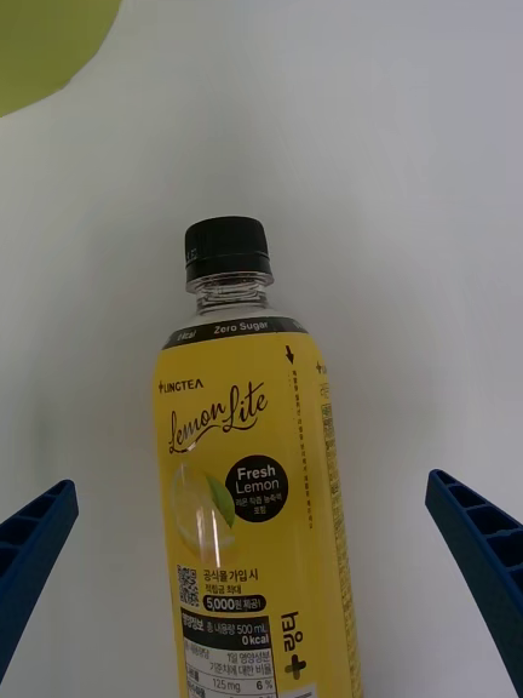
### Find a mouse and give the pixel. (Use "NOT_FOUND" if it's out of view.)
NOT_FOUND

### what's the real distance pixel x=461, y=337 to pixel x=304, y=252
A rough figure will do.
80 mm

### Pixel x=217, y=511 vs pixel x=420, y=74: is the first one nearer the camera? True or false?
true

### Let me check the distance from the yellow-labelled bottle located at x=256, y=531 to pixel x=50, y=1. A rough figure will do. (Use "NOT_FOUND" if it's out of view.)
207 mm

